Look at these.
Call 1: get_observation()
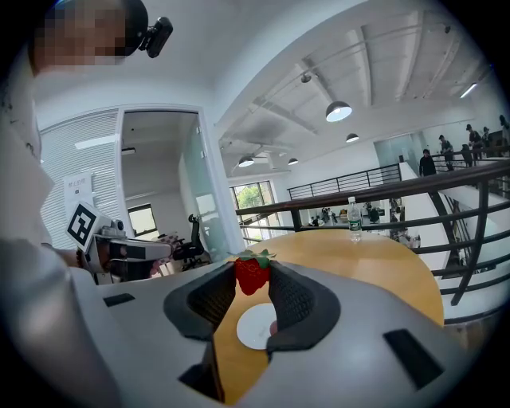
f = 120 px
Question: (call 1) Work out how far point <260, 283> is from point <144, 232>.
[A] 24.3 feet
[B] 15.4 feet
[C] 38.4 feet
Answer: B

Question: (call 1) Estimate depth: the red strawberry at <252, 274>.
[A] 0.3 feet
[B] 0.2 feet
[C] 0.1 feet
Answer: A

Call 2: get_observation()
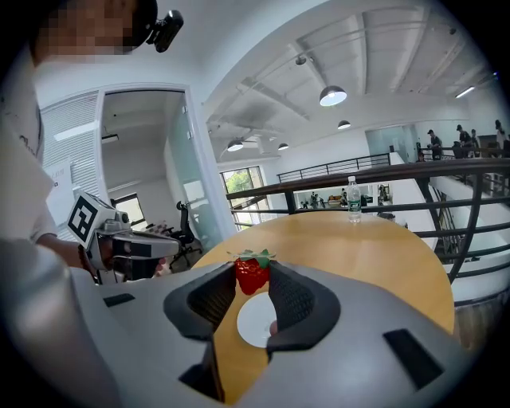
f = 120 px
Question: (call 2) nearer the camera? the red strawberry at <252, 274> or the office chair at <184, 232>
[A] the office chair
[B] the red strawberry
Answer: B

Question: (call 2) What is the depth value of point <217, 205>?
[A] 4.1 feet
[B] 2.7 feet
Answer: A

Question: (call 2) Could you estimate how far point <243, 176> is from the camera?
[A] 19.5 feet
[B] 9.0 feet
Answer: A

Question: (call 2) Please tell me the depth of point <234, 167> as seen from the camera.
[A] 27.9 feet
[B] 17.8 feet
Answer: B

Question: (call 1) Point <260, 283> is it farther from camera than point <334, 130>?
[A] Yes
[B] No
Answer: B

